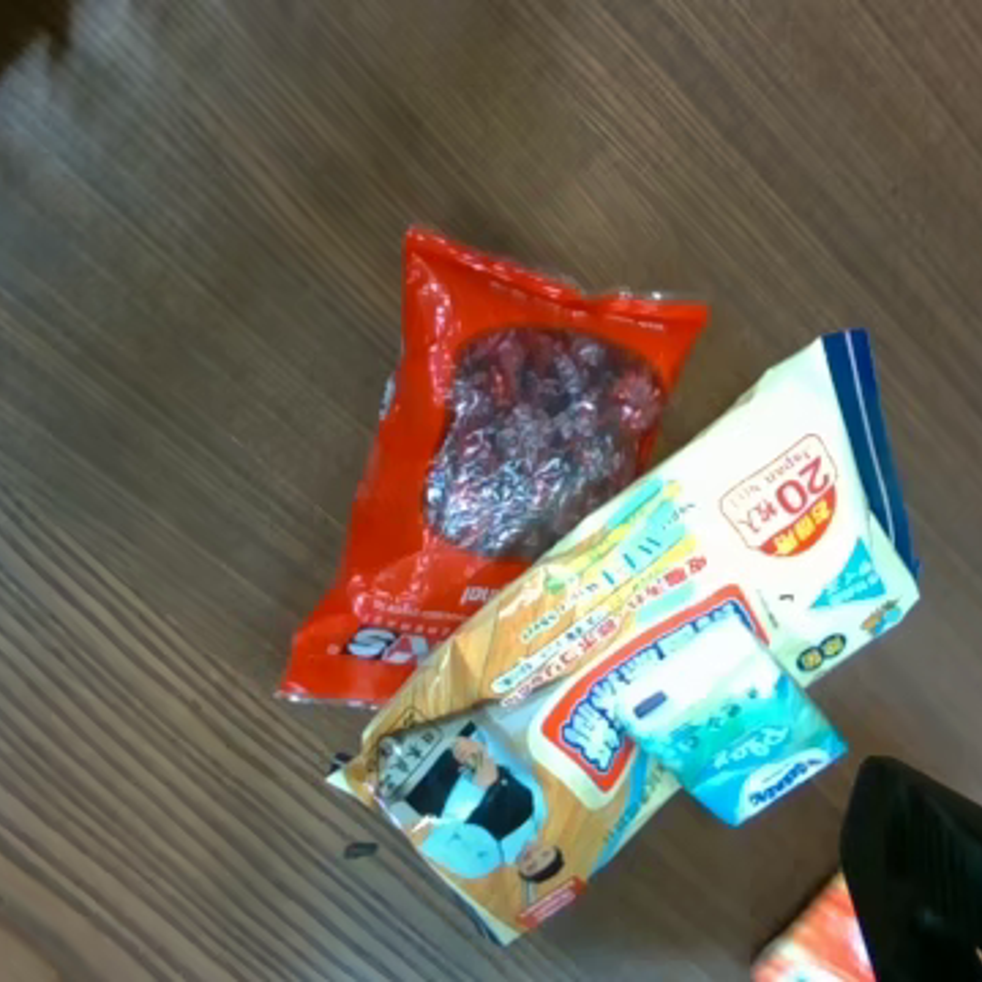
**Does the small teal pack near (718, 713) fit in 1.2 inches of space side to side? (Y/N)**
N

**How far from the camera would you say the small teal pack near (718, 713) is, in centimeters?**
Roughly 28.9 centimeters

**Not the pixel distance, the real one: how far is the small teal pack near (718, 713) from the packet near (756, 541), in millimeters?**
Roughly 58 millimeters

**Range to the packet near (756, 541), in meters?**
Roughly 0.283 meters

